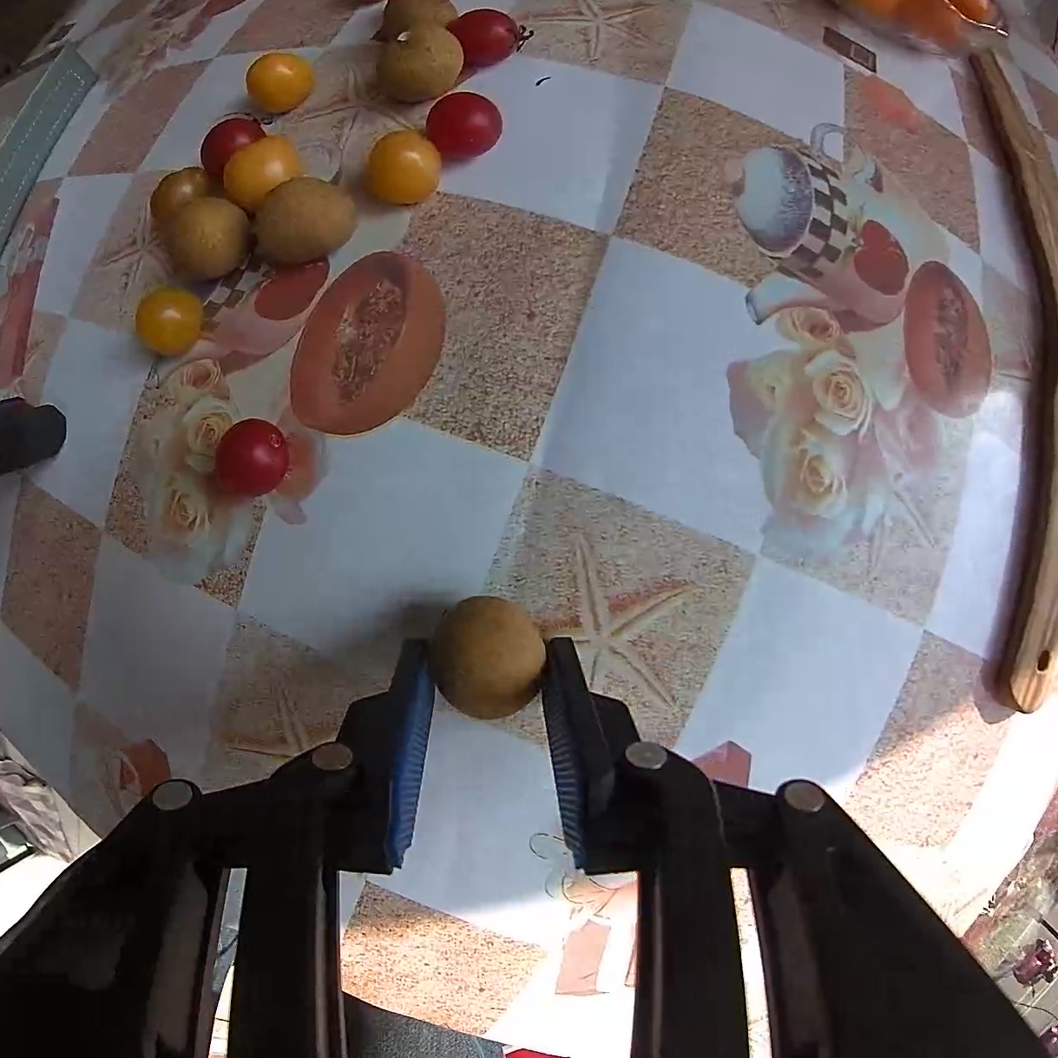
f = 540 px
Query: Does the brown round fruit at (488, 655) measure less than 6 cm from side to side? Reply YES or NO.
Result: YES
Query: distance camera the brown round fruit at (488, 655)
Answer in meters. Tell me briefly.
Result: From the viewpoint of this photo, the brown round fruit at (488, 655) is 0.108 m away.
